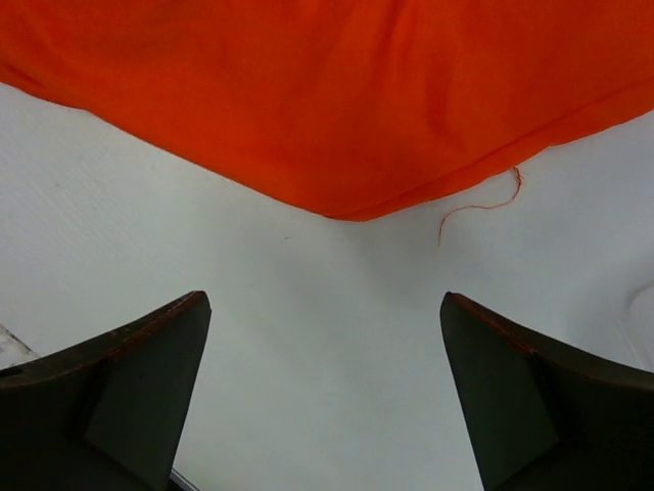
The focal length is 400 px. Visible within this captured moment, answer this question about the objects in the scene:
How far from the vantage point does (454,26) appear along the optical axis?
0.215m

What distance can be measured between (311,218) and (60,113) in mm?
166

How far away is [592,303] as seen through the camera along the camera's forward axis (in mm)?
286

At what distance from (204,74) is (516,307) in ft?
0.836

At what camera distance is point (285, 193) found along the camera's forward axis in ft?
0.800

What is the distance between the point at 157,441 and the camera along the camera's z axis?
0.105 metres

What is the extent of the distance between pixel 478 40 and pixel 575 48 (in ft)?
0.182

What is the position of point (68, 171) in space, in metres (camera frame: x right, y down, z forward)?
(-0.164, -0.047, 0.257)

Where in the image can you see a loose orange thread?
(480, 207)

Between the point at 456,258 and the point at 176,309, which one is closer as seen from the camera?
the point at 176,309

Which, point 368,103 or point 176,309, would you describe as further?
point 368,103

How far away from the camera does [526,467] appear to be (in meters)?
0.084

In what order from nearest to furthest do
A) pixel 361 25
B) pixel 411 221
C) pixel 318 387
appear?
pixel 361 25 < pixel 411 221 < pixel 318 387

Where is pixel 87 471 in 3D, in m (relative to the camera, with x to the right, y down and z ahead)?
(-0.045, 0.043, 0.076)

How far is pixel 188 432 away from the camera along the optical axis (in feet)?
1.112

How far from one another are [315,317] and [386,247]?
74mm

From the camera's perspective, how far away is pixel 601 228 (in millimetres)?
264

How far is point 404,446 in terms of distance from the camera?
340mm
